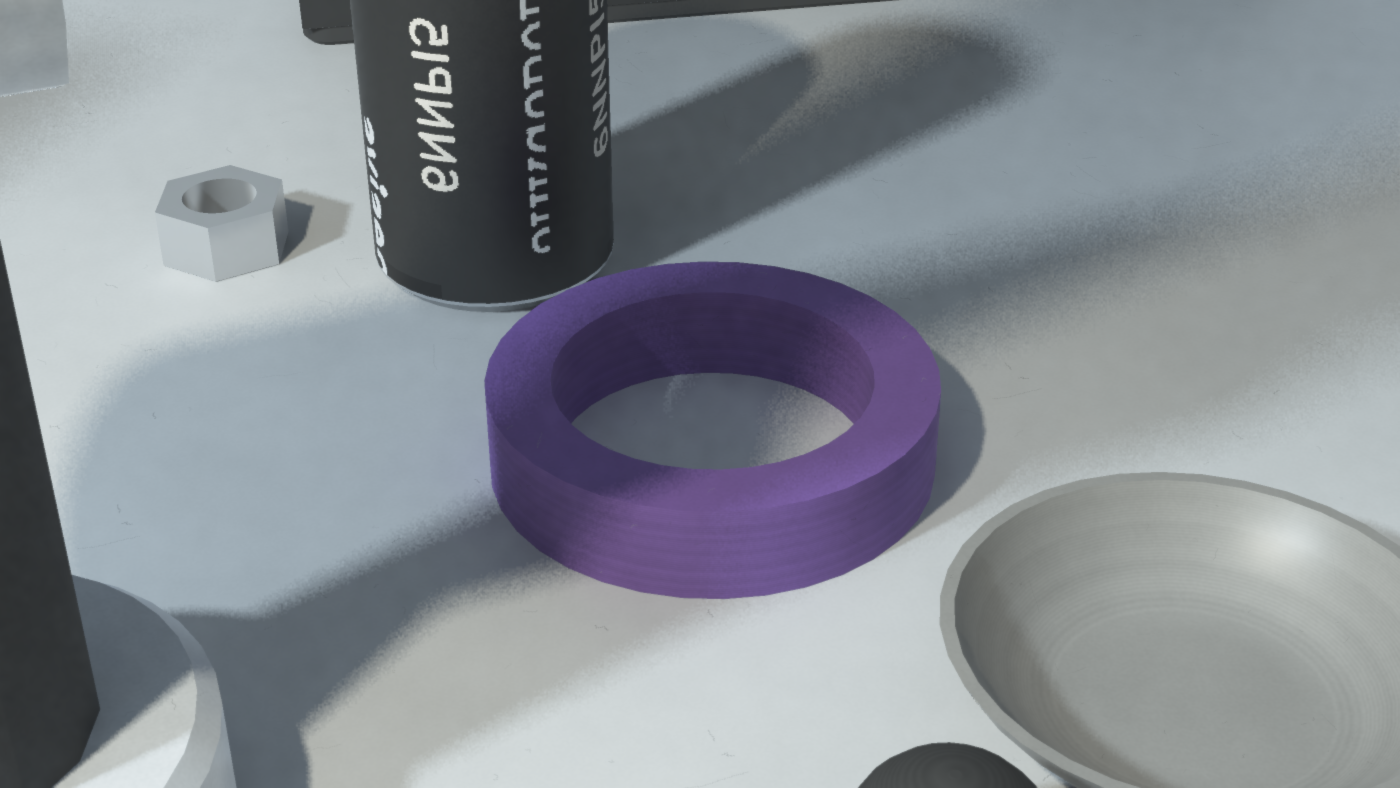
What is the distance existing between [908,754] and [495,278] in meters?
0.226

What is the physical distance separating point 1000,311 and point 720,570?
14.4 cm

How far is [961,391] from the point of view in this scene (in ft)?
1.736

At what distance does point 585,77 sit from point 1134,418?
0.163m

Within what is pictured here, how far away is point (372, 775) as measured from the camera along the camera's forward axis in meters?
0.415

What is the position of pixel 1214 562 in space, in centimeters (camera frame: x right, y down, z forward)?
(11.2, 3.7, 45.5)

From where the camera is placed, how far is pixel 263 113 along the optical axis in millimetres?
663

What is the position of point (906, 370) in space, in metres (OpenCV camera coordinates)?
(0.049, -0.006, 0.493)

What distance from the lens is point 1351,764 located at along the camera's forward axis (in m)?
0.408

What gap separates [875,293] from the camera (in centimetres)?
56.9

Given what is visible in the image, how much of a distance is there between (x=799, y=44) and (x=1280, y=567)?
0.313 m

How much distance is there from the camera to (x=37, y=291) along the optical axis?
0.571 m

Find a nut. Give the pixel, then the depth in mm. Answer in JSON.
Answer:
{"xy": [222, 223], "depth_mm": 568}

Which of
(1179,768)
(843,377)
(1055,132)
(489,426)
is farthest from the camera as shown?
(1055,132)

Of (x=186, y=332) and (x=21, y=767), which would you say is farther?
(x=186, y=332)

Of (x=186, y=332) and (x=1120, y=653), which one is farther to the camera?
(x=186, y=332)

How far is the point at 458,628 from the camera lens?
45.2 centimetres

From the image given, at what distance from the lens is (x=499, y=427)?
0.474m
